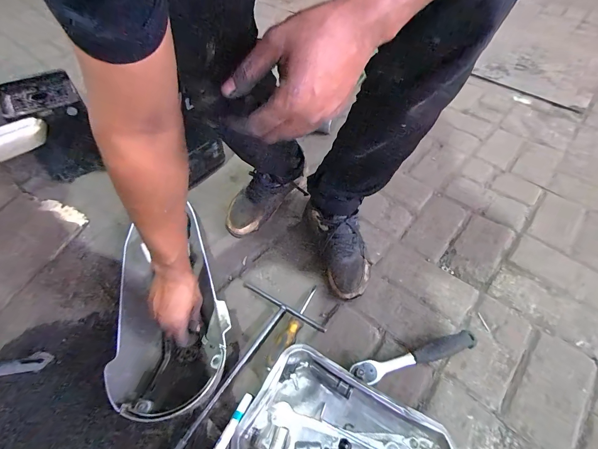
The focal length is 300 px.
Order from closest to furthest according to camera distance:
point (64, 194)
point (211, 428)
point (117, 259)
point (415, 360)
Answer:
point (211, 428)
point (415, 360)
point (117, 259)
point (64, 194)

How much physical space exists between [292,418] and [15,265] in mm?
657

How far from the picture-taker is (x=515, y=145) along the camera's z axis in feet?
3.10

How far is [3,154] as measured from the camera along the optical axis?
0.29m

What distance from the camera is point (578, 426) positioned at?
49.2 cm

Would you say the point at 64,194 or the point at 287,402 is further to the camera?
the point at 64,194

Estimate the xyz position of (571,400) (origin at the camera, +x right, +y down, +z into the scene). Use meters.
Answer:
(0.464, 0.300, 0.511)

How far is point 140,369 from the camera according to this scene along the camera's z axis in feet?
1.62

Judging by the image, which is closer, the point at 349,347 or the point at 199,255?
the point at 349,347

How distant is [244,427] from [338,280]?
30.0 centimetres

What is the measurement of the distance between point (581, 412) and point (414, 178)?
59.3 centimetres

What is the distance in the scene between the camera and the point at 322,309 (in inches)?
24.38

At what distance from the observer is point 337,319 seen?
608 millimetres

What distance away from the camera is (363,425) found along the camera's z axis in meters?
0.49

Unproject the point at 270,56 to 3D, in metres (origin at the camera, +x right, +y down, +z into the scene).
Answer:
(-0.024, -0.143, 0.256)

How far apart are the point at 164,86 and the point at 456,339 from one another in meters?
0.61

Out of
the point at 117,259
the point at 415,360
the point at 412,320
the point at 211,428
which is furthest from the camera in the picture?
the point at 117,259

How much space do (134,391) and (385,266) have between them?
1.757 ft

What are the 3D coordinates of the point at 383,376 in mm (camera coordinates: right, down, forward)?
(147, 265, 524)

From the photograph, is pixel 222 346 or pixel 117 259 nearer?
pixel 222 346

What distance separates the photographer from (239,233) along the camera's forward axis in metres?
0.71

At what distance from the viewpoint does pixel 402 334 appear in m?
0.59

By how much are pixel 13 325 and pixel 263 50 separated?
0.69 m
